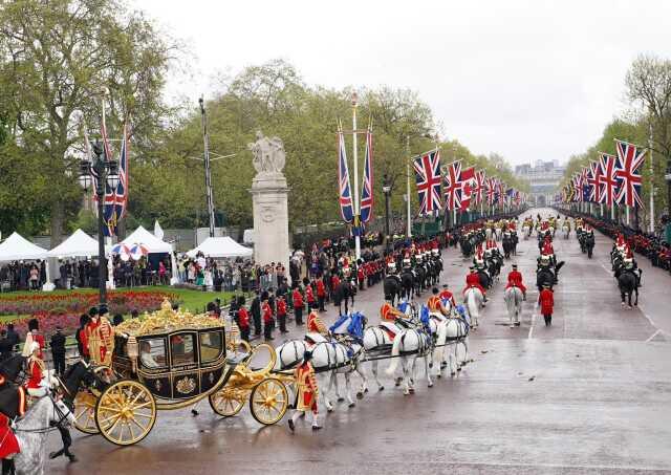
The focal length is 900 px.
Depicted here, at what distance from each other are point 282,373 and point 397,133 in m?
63.3

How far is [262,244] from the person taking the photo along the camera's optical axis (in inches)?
1543

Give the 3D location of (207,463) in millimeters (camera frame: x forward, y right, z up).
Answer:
(12883, -1833, -3233)

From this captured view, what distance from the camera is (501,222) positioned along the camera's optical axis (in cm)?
7400

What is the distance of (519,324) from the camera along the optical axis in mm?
26938

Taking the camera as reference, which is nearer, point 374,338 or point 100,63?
point 374,338

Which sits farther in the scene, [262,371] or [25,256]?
[25,256]

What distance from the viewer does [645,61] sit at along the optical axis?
68125 mm

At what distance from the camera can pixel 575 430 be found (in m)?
14.0

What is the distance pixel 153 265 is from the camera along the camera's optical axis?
1750 inches

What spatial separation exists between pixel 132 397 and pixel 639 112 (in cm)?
6215

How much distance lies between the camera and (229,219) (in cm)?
7344

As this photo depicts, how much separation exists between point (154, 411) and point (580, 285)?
2726cm

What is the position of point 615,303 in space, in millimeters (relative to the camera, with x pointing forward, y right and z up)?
(31719, 9857, -2322)

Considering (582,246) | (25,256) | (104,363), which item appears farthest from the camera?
(582,246)

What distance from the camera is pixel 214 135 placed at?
56.8 m

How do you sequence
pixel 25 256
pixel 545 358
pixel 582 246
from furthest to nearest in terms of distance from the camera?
pixel 582 246 → pixel 25 256 → pixel 545 358

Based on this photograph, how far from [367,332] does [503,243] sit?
37.0 metres

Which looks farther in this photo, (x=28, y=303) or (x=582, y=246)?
(x=582, y=246)

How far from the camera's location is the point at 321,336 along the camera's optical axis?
53.7ft

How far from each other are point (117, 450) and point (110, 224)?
19906 mm

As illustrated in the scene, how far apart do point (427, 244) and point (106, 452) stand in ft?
108

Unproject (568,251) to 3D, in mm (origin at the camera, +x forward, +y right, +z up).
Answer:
(59906, 15485, -905)
